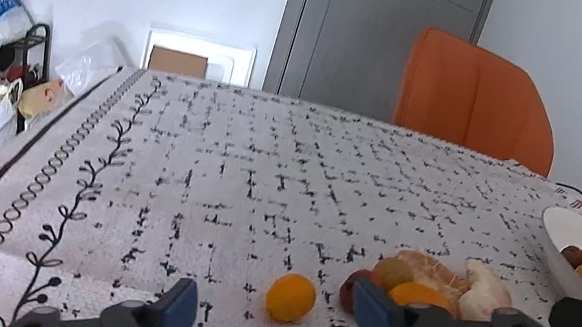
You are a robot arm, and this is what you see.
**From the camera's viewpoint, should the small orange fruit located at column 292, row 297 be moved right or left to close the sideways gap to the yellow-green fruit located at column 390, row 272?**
right

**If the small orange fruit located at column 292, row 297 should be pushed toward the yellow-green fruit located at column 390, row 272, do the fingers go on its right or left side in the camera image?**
left

